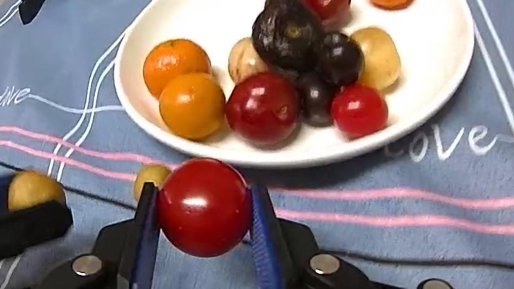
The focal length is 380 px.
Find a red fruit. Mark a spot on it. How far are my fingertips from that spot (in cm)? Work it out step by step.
Where the fingertips would meet: pixel (210, 202), depth ≈ 12.9 cm
Red fruit: pixel (204, 208), depth ≈ 10.3 cm
Forward = object depth − fingertip depth = 10.3 − 12.9 = -2.6 cm
Right of the fingertips ≈ -0.2 cm
Down from the fingertips ≈ -0.5 cm
Distance = √(forward² + right² + down²) = √((-2.6)² + (-0.2)² + (-0.5)²) = 2.7 cm
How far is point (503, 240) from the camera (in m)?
0.122
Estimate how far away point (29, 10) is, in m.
0.511
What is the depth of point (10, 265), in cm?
20.4
